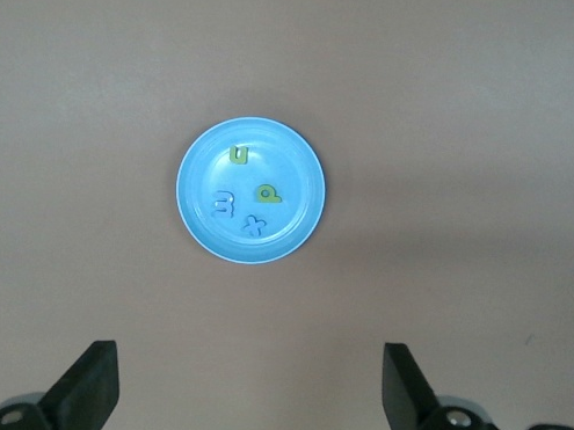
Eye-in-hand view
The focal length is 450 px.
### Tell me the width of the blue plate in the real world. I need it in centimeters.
20.0 cm.

